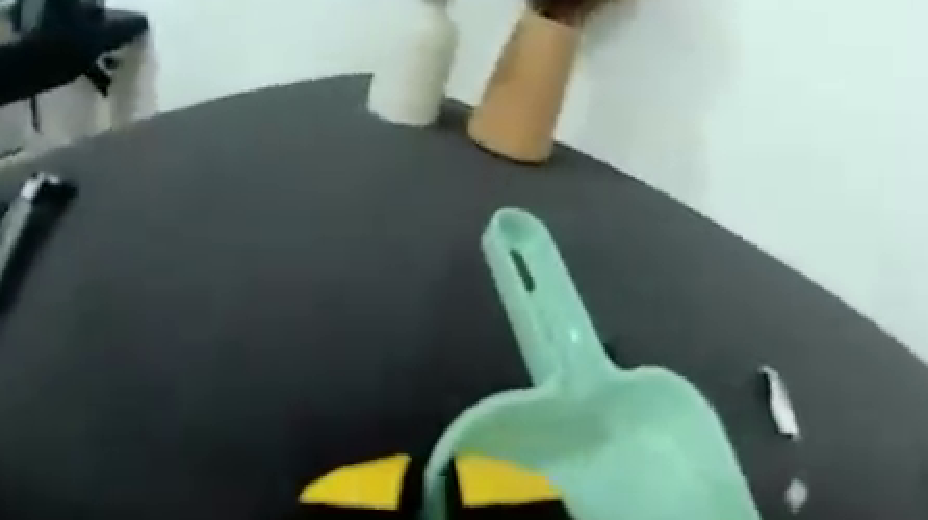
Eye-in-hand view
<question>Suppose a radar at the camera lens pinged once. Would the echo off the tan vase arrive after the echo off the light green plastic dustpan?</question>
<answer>yes</answer>
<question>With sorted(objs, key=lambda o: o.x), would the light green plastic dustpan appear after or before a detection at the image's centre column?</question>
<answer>after</answer>
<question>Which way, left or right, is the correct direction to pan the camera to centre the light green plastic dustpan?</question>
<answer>right</answer>
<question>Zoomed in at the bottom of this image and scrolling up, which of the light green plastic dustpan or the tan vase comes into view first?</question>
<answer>the light green plastic dustpan</answer>
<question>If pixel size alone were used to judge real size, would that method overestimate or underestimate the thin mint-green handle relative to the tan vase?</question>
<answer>overestimate</answer>
